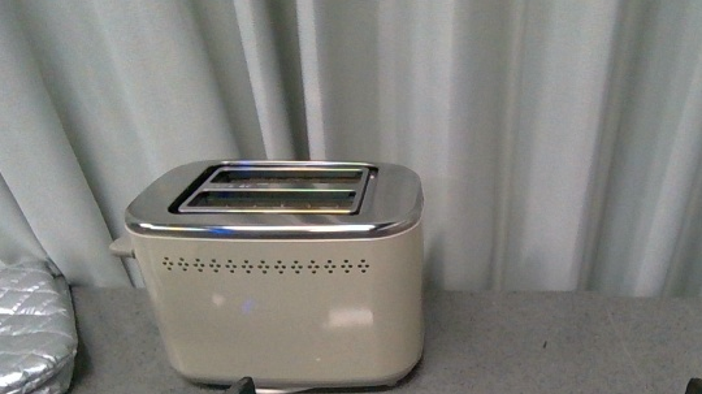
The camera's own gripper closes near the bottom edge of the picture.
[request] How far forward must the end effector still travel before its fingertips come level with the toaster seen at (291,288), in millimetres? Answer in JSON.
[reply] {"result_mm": 290}
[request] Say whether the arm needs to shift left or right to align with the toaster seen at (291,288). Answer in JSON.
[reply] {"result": "left"}
